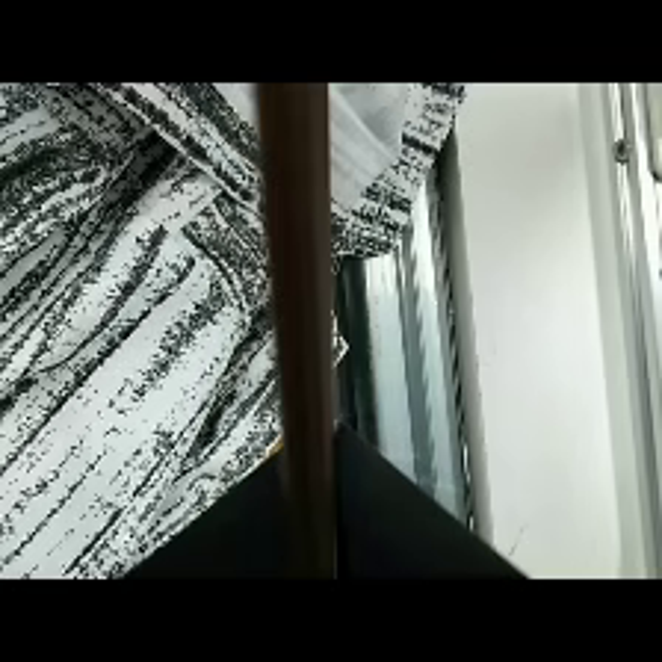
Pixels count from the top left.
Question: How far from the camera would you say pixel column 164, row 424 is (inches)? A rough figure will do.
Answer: 9in, roughly.

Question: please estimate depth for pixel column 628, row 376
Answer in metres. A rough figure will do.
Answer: Roughly 0.32m.

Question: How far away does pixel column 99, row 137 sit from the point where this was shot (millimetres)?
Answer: Its depth is about 203mm.

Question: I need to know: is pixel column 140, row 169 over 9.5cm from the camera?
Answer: Yep

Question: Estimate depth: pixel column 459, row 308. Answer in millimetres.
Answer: Roughly 298mm.

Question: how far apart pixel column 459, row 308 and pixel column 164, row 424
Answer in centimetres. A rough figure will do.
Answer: Approximately 14cm.

